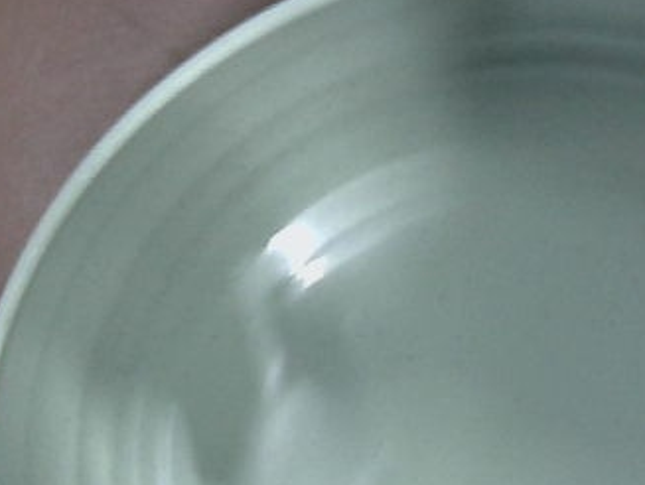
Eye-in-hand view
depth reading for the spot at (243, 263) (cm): 17
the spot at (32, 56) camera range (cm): 17
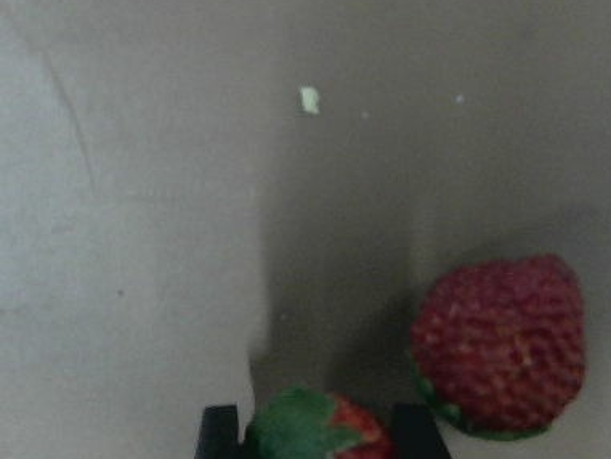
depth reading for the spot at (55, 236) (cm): 15
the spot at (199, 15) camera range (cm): 14
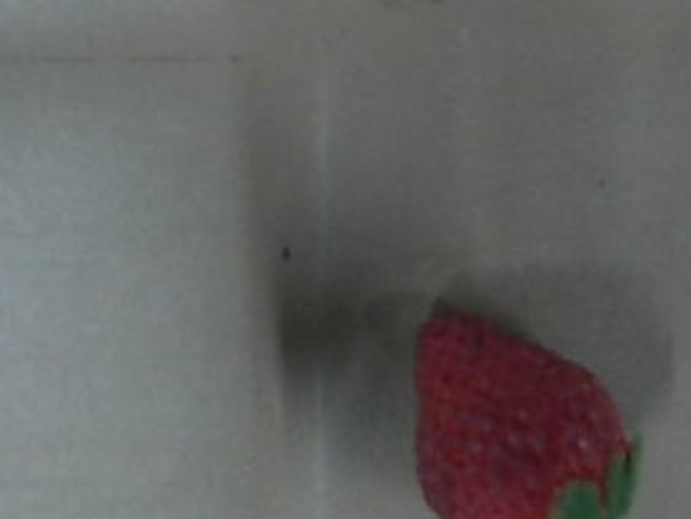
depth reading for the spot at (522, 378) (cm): 16
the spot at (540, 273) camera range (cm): 18
